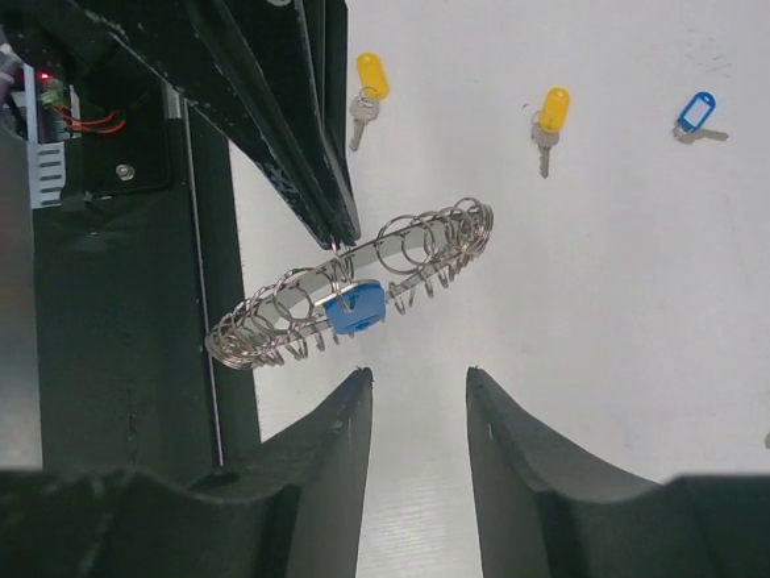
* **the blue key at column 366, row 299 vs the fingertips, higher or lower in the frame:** Higher.
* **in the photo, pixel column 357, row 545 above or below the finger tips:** Below.
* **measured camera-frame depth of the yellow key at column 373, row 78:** 46.4 centimeters.
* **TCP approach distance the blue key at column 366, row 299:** 4.1 centimeters.
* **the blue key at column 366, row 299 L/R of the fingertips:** Left.
